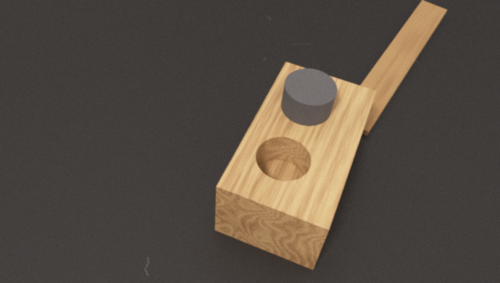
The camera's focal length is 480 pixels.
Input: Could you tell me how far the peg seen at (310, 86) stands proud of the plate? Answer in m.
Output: 0.016 m
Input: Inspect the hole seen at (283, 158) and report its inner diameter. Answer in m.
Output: 0.028 m
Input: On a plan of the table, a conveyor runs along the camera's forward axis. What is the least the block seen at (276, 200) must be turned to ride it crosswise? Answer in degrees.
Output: 68°
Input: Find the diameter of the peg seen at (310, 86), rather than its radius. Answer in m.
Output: 0.028 m
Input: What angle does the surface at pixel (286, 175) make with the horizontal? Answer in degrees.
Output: 0°
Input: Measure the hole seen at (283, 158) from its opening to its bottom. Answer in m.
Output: 0.020 m
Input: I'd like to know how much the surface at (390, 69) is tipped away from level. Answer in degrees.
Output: 0°
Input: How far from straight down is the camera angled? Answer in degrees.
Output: 40°
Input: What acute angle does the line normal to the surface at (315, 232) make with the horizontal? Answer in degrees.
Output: 0°
